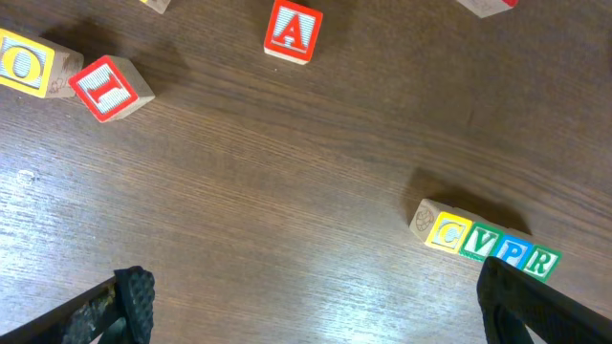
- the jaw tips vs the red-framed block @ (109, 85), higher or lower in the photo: lower
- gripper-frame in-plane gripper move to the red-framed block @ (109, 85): left 0.118 m, then up 0.038 m
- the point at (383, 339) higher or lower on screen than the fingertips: lower
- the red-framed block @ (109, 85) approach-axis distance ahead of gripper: 0.119 m
